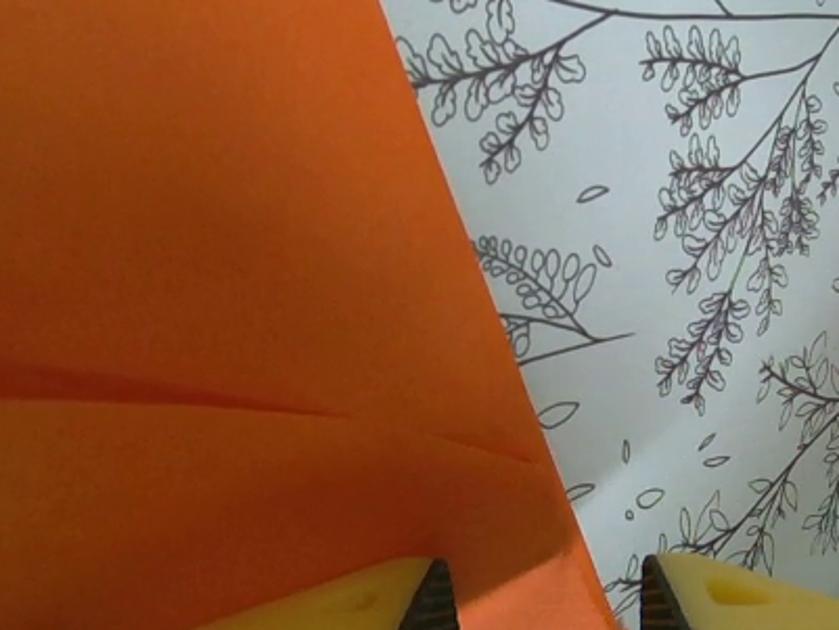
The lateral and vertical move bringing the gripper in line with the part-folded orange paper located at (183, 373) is 0.032 m left and 0.034 m up.
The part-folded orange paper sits 0.071 m from the camera.
